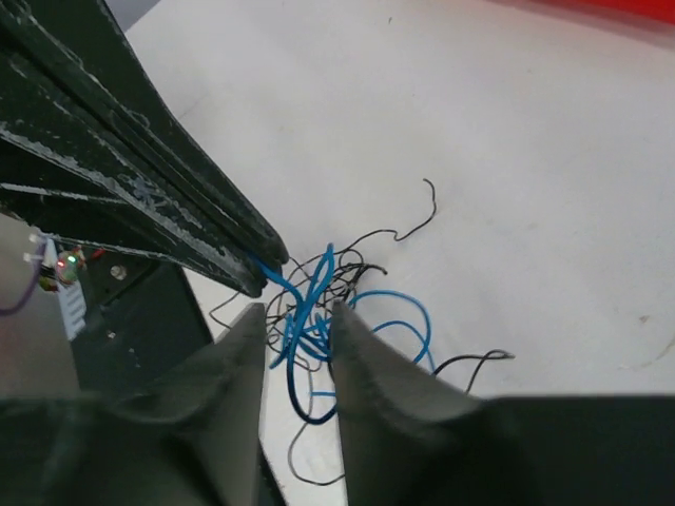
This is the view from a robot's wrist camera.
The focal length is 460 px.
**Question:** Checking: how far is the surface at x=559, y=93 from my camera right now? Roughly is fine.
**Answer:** I'd estimate 32 centimetres.

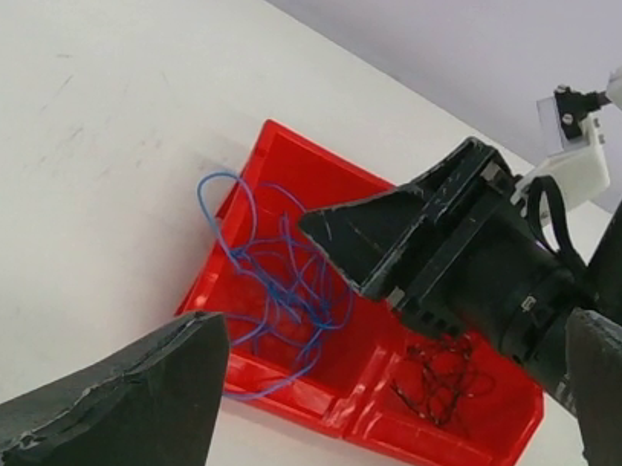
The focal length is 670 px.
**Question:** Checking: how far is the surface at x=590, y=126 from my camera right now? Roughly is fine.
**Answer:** I'd estimate 33 centimetres.

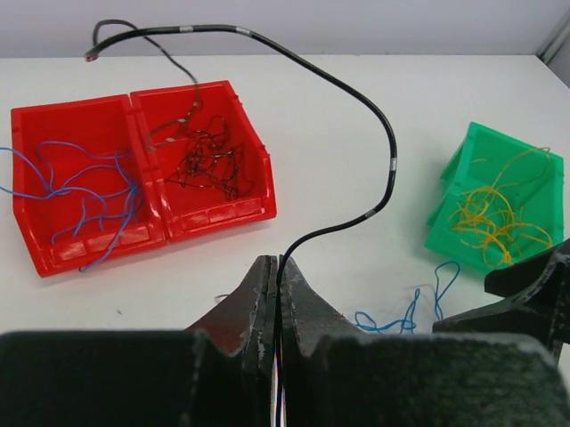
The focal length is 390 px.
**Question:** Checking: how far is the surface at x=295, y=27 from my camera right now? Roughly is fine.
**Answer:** I'd estimate 66 centimetres.

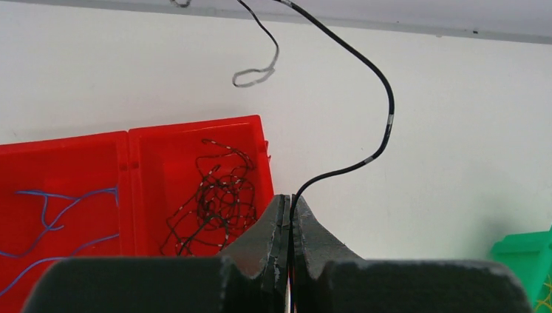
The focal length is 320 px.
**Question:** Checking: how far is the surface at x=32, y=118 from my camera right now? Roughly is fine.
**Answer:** I'd estimate 37 centimetres.

